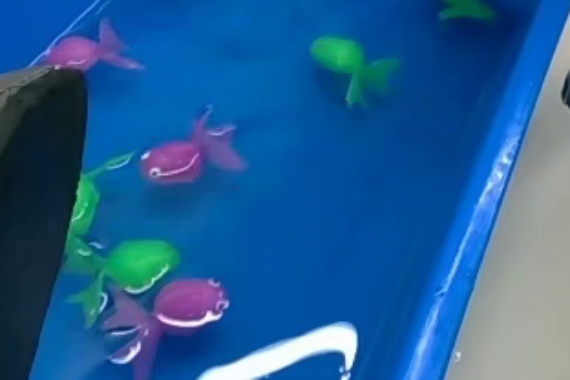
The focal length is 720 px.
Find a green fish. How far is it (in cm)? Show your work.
Pixel: (338, 53)
Edge pixels: (313, 56), (386, 88)
Size in pixels = sqrt((386 - 313)^2 + (88 - 56)^2) = 80 px
Actual size: about 3.4 cm
Distance = focal length * actual size / size in pixels = 720 * 3.4 / 80 = 30.6 cm
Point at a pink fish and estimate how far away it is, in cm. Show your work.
Pixel: (176, 159)
Edge pixels: (141, 158), (230, 138)
Size in pixels = sqrt((230 - 141)^2 + (158 - 138)^2) = 91 px
Actual size: about 3.5 cm
Distance = focal length * actual size / size in pixels = 720 * 3.5 / 91 = 27.7 cm
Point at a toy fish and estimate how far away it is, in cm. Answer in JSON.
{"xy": [189, 304], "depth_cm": 21.5}
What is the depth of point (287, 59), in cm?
31.1
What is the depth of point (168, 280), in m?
0.228
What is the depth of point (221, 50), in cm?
31.1
